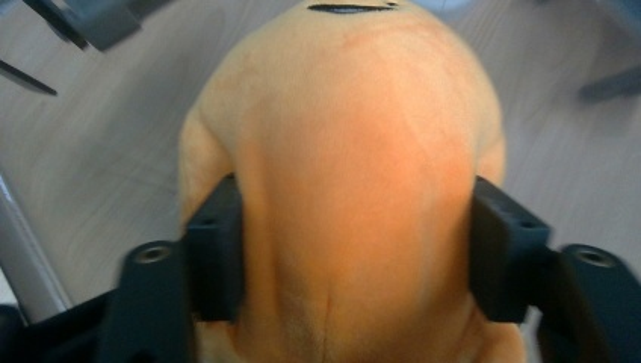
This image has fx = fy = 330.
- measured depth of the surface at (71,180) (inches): 8
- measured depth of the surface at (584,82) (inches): 9
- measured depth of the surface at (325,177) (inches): 3
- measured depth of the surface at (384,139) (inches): 3
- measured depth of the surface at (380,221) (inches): 3
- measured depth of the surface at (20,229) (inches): 8
